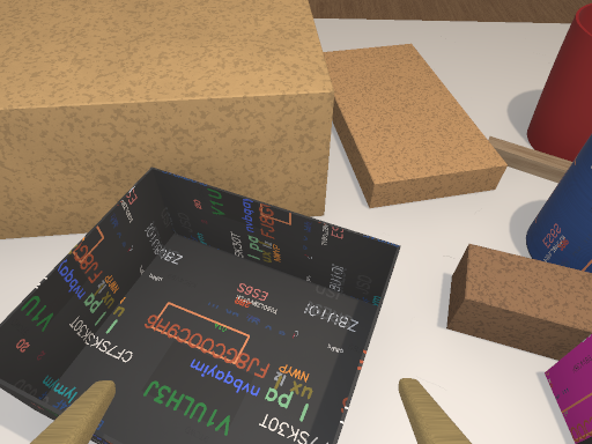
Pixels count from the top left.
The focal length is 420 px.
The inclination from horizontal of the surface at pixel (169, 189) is 90 deg.
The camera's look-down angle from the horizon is 49 deg.
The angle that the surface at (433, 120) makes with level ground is 0 deg.
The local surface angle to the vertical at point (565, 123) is 5 deg.
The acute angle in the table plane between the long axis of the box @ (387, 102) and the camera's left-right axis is 79 deg.
